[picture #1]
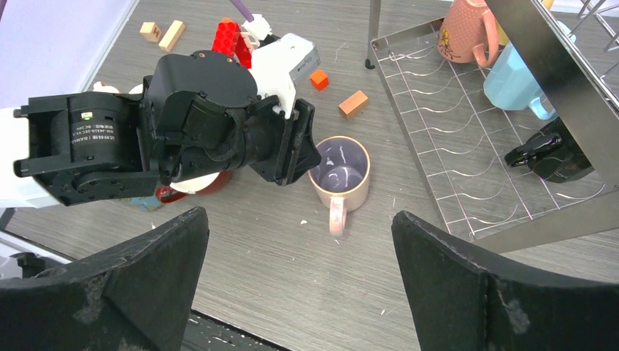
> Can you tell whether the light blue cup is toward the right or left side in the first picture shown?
right
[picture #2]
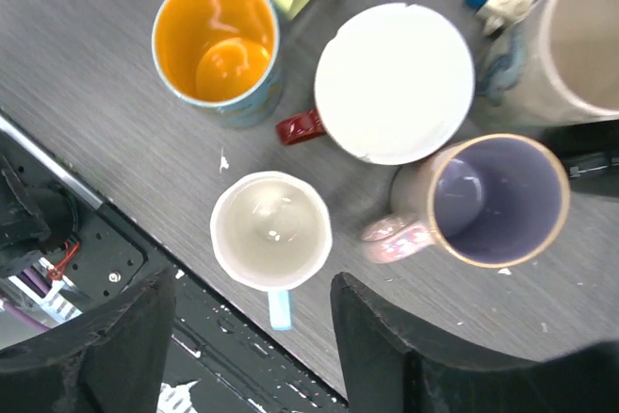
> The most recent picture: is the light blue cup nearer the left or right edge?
left
